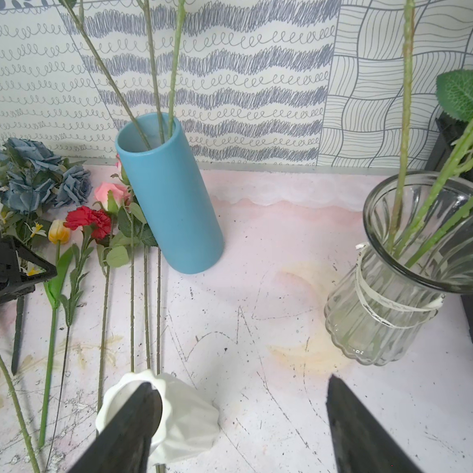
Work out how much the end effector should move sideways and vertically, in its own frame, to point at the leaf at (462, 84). right by 162 millimetres, up by 93 millimetres
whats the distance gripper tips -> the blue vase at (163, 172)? 236 millimetres
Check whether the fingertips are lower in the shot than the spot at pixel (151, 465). no
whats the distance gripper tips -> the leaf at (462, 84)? 248 millimetres
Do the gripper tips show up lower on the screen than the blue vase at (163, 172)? yes
